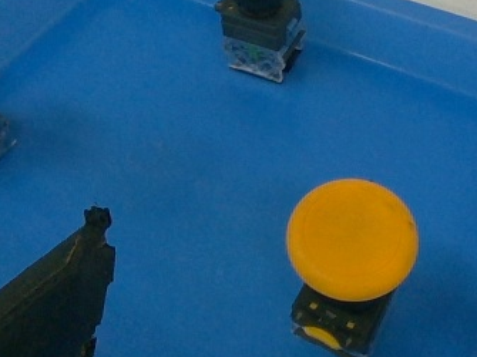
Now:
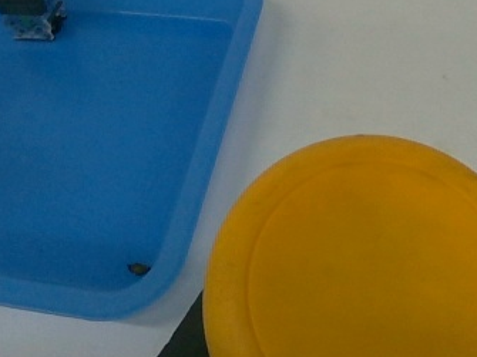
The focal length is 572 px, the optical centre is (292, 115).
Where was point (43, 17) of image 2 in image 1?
[279, 53]
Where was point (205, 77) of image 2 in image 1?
out of view
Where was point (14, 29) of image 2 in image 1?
[234, 55]
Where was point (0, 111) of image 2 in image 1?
[196, 177]
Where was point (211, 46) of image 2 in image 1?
out of view
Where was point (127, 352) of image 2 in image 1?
out of view
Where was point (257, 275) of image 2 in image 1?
moved
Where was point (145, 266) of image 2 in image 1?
out of view
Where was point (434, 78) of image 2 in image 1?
out of view
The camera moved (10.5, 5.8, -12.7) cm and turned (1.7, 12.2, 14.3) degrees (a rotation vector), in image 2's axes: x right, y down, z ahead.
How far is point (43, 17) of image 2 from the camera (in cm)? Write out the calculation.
Match in image 1: (279, 53)
Lens distortion: small
Without the rotation = (279, 53) rotated by (-1.7, -12.2, -14.3) degrees = (143, 89)
Disparity in x = 143 - 43 = 100 px
Pixels from centre = 143 - 292 = -149 px
Depth = (focal length · move right - pixels from centre · move ahead) / disparity = (572 · 10.5 - (-149) · (-12.7)) / 100 = (6006 - 1892.3) / 100 = 4113.7 / 100 = 41.1 cm
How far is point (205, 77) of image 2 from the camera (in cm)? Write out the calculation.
Match in image 1: out of view, so can't triangulate
Depth by eye ≈ 39.5 cm
